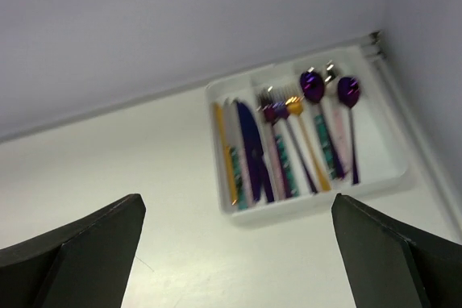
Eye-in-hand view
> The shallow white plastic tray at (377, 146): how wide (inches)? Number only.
11.4
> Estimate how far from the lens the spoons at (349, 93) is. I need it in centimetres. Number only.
52.3
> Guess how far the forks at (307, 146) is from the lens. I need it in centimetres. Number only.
51.1
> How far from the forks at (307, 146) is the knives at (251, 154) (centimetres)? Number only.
9.2
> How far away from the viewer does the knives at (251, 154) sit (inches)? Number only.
20.7
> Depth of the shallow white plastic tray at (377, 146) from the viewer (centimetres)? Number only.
48.6
